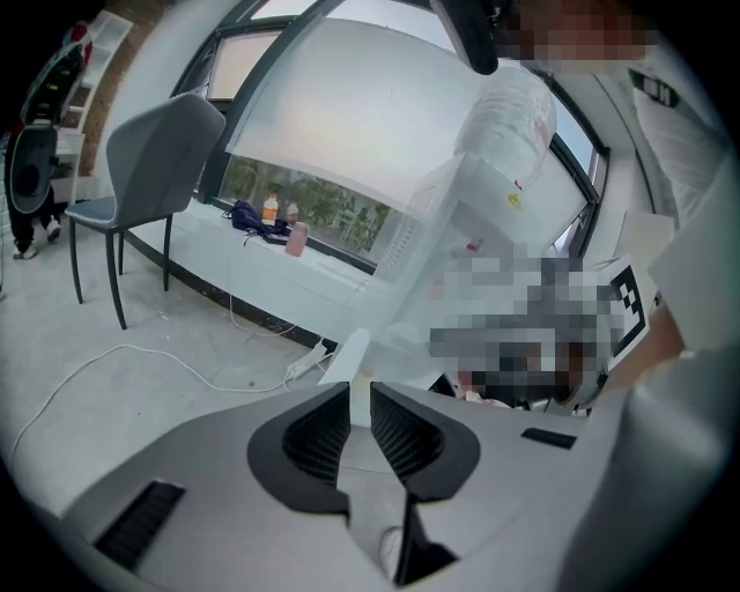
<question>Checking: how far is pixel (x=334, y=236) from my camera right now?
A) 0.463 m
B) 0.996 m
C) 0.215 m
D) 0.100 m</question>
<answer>B)</answer>
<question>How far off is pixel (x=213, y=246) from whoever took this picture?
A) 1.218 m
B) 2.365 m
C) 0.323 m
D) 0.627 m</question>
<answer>D)</answer>
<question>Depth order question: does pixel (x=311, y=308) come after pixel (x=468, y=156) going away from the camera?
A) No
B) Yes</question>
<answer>B)</answer>
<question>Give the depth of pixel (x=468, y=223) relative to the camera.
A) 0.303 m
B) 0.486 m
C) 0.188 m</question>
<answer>A)</answer>
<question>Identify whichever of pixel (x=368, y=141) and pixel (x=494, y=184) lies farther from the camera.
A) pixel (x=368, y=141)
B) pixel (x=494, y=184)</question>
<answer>A)</answer>
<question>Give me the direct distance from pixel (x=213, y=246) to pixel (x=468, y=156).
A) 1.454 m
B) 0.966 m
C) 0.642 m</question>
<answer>B)</answer>
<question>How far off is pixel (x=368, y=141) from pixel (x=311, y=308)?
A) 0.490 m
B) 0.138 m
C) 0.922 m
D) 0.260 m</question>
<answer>C)</answer>
